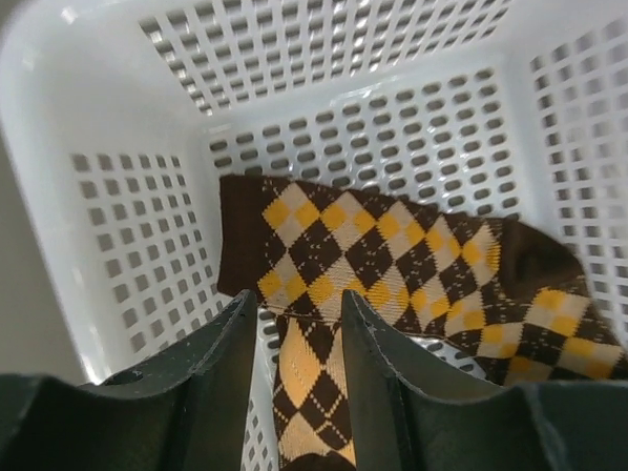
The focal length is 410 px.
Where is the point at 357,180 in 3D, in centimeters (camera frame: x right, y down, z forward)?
(2.6, -3.2, 24.3)

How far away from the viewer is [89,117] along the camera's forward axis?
0.525ft

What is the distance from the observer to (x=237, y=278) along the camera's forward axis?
0.746 feet

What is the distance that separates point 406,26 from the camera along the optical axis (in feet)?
0.642

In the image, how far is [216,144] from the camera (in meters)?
0.238

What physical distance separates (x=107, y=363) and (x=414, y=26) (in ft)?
0.645

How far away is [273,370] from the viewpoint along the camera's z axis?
25.5 cm

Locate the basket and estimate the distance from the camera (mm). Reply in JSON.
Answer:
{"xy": [110, 197], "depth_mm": 167}

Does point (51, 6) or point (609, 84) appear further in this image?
point (609, 84)

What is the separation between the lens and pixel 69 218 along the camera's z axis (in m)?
0.145

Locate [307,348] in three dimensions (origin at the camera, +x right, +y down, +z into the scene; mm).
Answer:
(-4, 61, 223)

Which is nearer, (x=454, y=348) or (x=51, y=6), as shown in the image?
(x=51, y=6)

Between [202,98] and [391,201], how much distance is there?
0.371 ft

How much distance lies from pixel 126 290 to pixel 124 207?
0.117 feet

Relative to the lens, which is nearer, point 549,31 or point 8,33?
point 8,33

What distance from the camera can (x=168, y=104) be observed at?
0.656ft

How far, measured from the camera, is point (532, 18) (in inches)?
8.17

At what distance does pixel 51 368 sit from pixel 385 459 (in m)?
0.256
